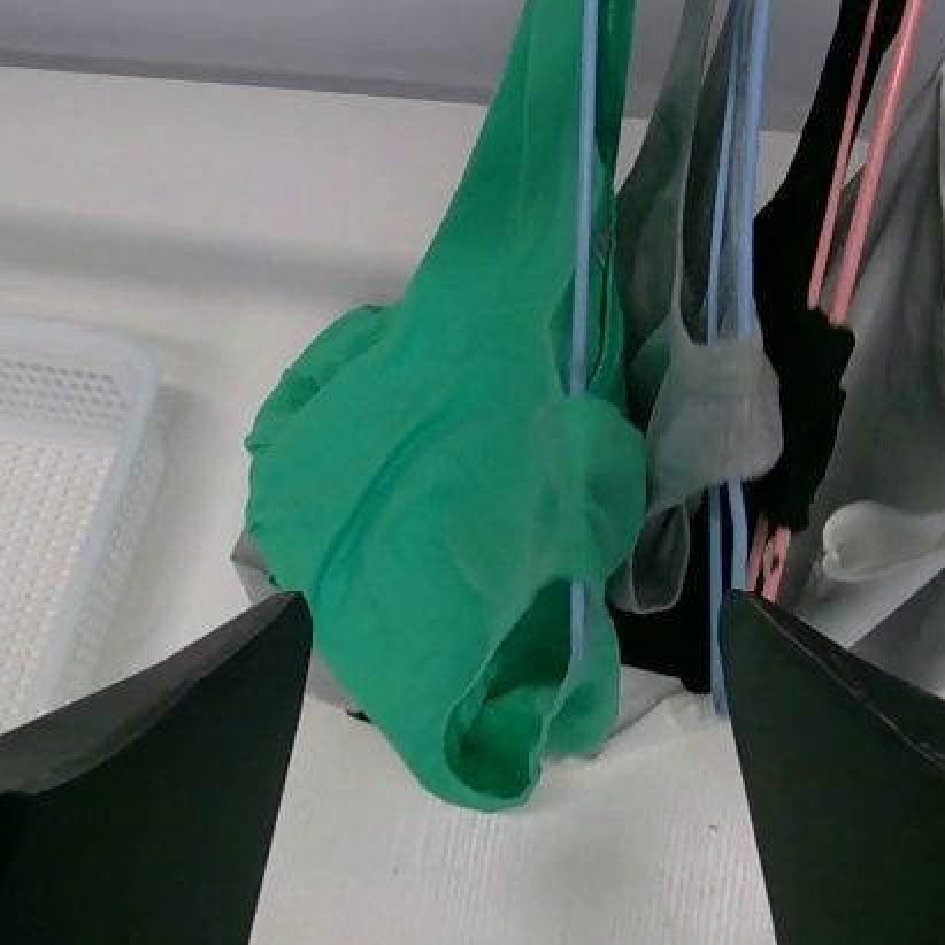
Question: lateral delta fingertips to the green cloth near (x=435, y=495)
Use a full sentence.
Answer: The off-center distance of the green cloth from the gripper centerline is 4.5 centimetres to the left.

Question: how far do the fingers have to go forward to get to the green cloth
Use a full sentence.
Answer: The green cloth lies ahead of the gripper tips, along the gripper axis, by 24.5 centimetres.

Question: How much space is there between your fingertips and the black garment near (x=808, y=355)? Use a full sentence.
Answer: From the end effector fingertips to the black garment near (x=808, y=355) it is 13.4 centimetres.

